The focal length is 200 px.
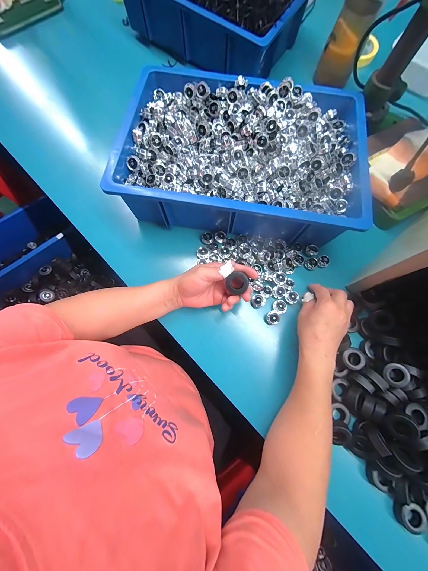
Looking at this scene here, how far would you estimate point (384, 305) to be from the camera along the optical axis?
39.3 cm

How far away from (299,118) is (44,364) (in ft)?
1.887

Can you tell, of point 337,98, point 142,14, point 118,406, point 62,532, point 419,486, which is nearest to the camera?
point 62,532

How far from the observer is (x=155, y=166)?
380mm

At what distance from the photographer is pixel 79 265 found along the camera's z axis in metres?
0.668

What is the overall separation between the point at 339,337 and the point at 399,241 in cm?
30.9

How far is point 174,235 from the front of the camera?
1.506 ft

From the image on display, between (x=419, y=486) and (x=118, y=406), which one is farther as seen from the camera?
(x=419, y=486)

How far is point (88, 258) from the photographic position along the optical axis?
2.199 ft

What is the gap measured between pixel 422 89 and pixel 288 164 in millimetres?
611

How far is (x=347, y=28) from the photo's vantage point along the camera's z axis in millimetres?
507

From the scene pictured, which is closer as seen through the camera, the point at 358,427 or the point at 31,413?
the point at 31,413

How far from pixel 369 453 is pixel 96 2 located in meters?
1.435

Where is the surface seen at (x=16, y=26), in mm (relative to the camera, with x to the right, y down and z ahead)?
(-618, -810, 637)

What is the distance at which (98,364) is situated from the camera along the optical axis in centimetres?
25.5

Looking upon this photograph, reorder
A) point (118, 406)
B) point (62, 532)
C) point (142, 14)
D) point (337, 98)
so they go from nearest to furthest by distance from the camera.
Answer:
1. point (62, 532)
2. point (118, 406)
3. point (337, 98)
4. point (142, 14)

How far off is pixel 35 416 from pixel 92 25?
1191 mm

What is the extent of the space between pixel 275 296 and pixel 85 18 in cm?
115.6

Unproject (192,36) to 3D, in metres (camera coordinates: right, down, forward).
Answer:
(-0.057, -0.659, 0.540)

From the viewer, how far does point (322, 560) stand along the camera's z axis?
51.4cm

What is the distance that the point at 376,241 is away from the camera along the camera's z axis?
48.1 cm

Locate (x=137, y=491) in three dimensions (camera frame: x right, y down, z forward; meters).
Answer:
(-0.066, 0.178, 0.176)

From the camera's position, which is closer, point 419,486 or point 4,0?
point 419,486
